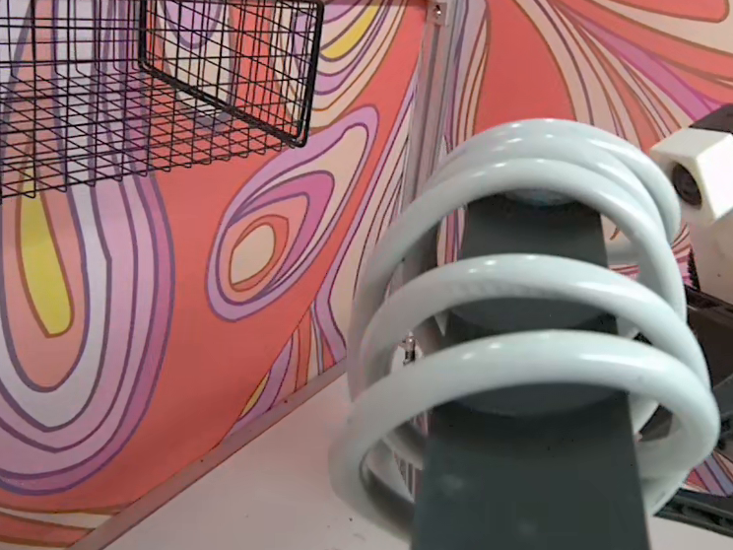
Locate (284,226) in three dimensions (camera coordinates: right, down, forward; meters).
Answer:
(-0.079, -0.051, 0.750)

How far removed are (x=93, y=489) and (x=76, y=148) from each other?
29.3 cm

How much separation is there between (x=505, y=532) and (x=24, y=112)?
0.501 m

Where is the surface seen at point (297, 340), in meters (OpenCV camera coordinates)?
(-0.071, 0.070, 0.829)

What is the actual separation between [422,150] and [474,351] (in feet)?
2.645

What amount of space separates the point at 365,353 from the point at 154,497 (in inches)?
25.56

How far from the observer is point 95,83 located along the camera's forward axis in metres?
0.527

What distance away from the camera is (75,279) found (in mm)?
590

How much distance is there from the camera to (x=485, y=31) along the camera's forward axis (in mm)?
787

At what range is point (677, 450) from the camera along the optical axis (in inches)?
4.12

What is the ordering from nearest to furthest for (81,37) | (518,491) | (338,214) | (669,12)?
(518,491) → (81,37) → (669,12) → (338,214)

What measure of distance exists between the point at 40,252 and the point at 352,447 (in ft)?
1.687

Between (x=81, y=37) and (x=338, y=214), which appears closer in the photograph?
(x=81, y=37)

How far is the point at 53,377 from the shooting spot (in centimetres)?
60.4

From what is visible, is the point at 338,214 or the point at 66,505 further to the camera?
the point at 338,214

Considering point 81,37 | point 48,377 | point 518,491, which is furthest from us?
point 48,377

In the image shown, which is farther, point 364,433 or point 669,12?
point 669,12

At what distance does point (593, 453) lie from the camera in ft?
0.299

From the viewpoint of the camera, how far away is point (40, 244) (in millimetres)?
561

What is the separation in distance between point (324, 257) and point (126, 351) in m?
0.246

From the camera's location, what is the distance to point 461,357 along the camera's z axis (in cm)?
9.5

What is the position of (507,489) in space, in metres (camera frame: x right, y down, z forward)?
(0.020, 0.027, 0.089)

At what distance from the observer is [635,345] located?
0.093 meters
